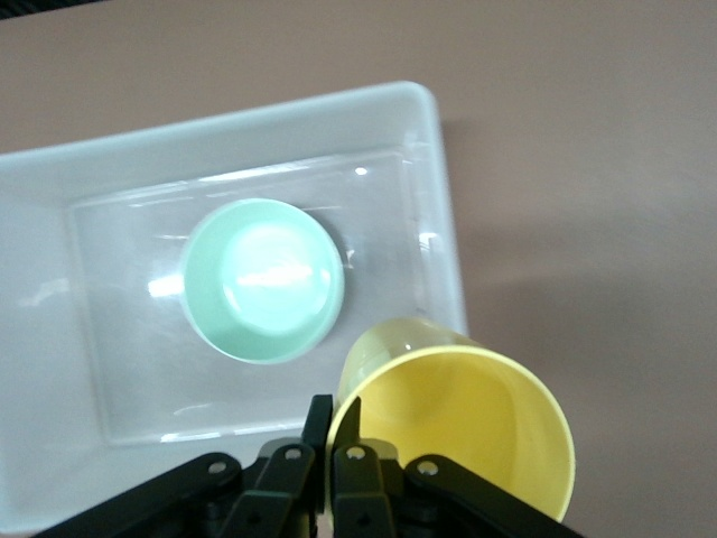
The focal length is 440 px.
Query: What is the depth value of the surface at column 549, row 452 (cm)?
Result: 15 centimetres.
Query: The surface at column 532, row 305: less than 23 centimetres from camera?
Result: no
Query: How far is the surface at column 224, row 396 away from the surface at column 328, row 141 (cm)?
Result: It comes to 23 centimetres.
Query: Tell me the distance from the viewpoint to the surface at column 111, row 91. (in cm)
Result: Somewhere near 36 centimetres.
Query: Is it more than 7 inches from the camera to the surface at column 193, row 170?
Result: yes
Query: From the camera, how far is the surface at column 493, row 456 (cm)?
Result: Estimated at 18 centimetres.
